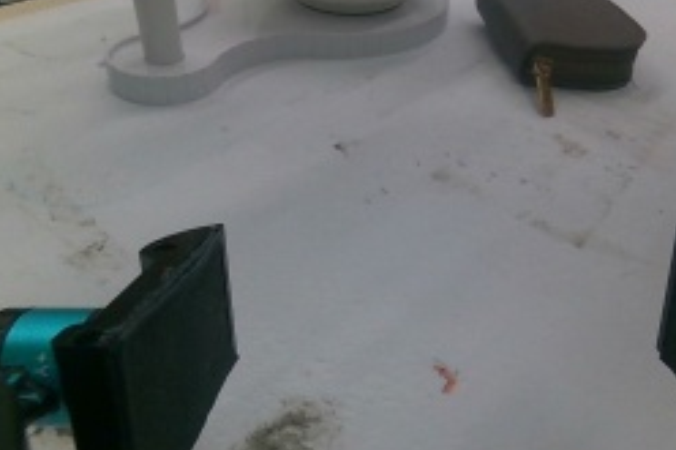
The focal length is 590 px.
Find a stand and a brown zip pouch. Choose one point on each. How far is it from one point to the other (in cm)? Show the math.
Stand: at (224, 47), depth ≈ 32.8 cm
Brown zip pouch: at (565, 28), depth ≈ 34.9 cm
Offset across the image ≈ 19.6 cm
Depth offset = 34.9 - 32.8 = 2.1 cm
Total distance = √(offset across the image² + depth offset²) = √(19.6² + 2.1²) = 19.7 cm
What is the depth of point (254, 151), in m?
0.279
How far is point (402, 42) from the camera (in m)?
0.369
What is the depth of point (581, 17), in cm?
36.6
